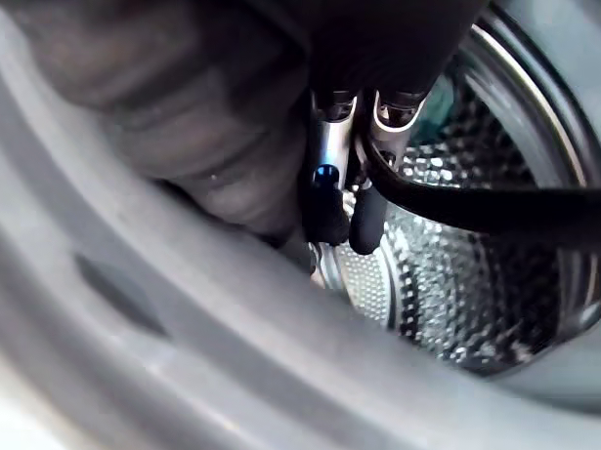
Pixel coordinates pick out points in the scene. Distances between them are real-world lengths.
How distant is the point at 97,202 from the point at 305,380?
13.6 cm

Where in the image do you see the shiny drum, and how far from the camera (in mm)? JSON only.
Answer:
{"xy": [459, 285], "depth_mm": 375}

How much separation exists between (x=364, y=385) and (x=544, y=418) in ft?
0.216

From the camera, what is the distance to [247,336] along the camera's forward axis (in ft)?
0.410

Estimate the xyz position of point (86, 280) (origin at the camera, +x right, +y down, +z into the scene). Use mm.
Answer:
(-64, 17, 87)

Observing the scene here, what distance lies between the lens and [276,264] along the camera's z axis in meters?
0.105

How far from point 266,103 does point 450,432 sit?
0.319ft

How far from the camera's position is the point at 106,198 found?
6.08 inches

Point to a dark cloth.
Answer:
(185, 118)

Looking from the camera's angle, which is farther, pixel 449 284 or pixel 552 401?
pixel 449 284

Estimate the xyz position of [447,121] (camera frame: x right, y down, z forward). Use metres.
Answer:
(0.152, -0.107, 0.316)

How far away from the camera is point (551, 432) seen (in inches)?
3.73

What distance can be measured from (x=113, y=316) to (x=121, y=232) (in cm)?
4.8

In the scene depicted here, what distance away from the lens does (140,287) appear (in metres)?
0.097

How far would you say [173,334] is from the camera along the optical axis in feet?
0.360

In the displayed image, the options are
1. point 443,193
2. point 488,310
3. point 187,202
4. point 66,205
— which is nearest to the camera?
point 443,193

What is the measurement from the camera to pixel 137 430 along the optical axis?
0.340 feet

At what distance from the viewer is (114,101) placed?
0.114 meters
